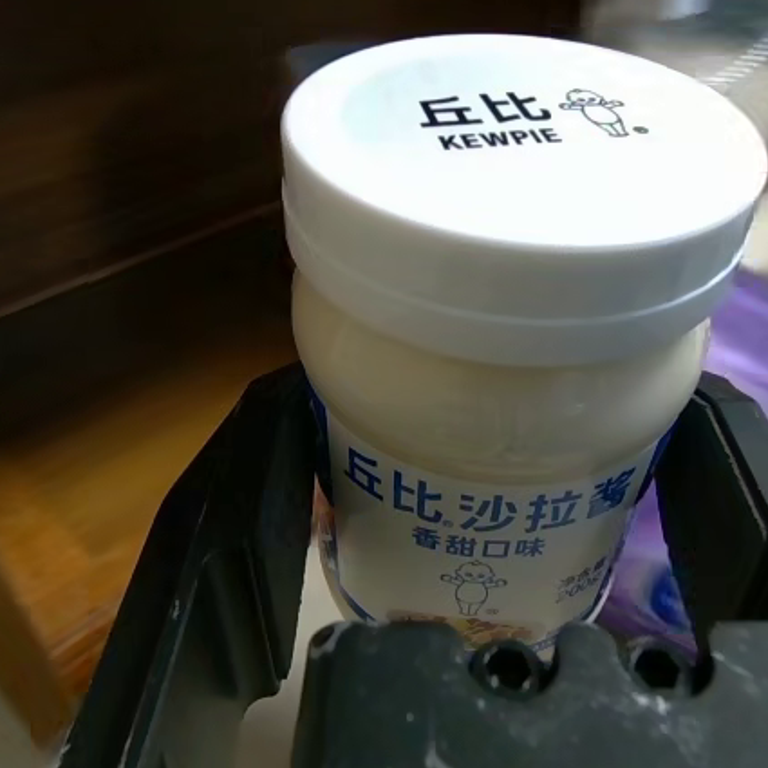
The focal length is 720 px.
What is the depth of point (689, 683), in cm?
6.0
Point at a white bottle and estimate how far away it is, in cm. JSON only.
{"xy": [517, 210], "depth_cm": 6.1}
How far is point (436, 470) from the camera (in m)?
0.07
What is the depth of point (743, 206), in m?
0.06
